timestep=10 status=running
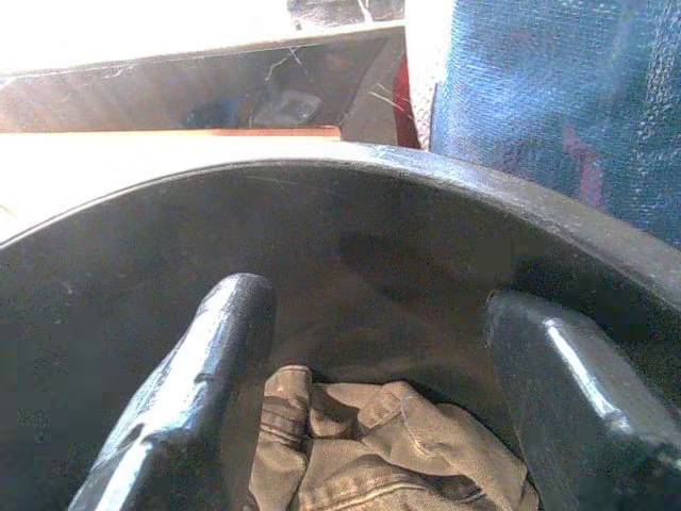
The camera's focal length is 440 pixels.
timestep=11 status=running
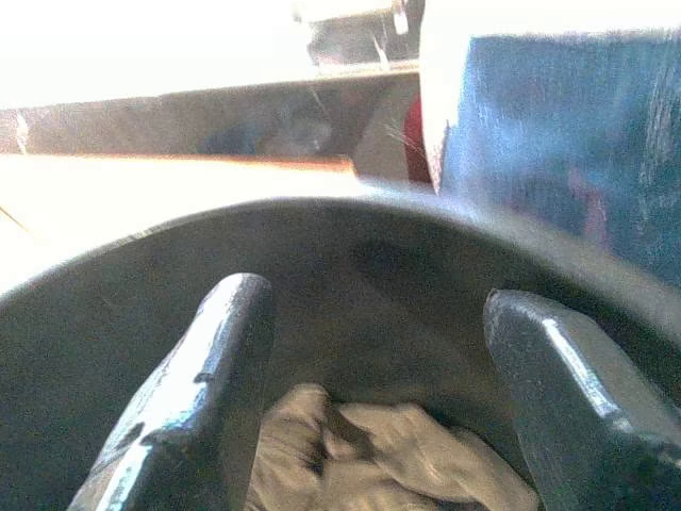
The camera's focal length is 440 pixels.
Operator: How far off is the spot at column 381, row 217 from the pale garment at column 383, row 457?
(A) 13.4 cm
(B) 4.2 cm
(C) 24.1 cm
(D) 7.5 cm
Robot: (A)
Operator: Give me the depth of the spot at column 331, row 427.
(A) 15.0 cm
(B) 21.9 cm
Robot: (B)
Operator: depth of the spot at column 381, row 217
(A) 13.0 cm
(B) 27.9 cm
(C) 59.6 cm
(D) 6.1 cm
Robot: (A)
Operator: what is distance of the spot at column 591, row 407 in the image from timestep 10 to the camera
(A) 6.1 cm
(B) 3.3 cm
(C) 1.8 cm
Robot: (A)
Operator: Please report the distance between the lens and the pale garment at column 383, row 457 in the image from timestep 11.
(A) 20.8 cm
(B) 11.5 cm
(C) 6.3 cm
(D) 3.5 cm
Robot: (A)
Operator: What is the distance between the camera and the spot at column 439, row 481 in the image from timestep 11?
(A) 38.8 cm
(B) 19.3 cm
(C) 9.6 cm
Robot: (B)
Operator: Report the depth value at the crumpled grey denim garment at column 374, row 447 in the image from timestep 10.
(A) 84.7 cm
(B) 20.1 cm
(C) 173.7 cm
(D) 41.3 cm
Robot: (B)
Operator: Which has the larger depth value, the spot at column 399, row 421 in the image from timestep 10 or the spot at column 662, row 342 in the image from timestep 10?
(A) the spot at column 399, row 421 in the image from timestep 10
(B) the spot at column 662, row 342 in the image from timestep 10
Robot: (A)
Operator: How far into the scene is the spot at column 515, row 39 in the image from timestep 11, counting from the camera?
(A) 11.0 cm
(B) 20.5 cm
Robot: (B)
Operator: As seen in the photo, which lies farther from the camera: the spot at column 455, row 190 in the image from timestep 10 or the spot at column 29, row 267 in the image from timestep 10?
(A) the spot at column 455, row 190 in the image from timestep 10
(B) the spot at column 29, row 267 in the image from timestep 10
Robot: (B)
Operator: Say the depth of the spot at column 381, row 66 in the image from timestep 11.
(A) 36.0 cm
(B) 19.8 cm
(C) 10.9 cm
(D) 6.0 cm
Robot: (A)
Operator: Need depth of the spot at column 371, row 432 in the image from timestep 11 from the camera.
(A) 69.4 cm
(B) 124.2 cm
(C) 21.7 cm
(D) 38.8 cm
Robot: (C)
